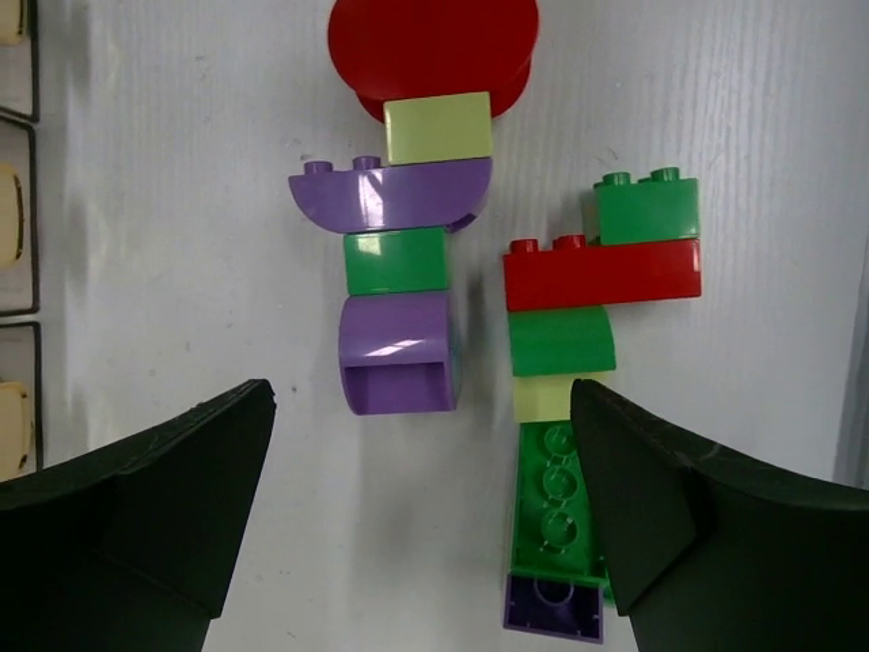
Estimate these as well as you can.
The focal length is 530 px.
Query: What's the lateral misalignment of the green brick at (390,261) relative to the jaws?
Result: 0.3 inches to the left.
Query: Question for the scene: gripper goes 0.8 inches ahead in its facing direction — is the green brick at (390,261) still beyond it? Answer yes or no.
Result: yes
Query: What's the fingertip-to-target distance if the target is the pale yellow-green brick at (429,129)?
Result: The pale yellow-green brick at (429,129) is 3.1 inches away.
